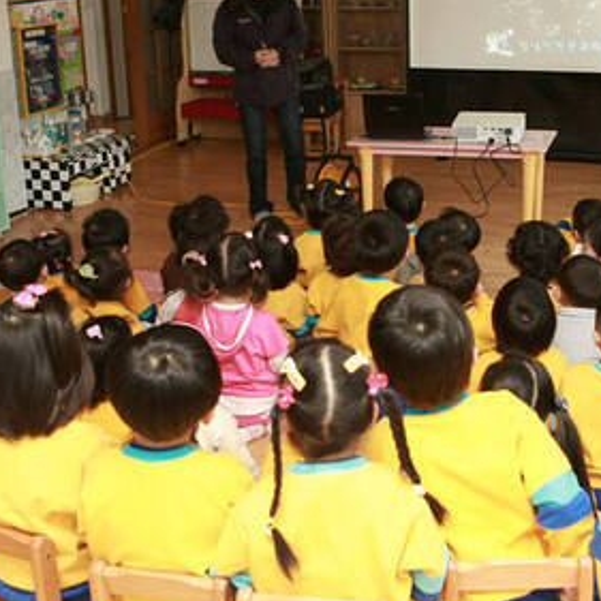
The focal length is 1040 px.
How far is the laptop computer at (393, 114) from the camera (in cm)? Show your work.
Edges: (362, 114), (423, 115)
Physical size ≈ 29.5 cm
Size in the image = √((423 - 362)² + (115 - 114)²) = 61 px
Distance = focal length · physical size / size in the image = 1040 · 29.5 / 61 = 503.0 cm
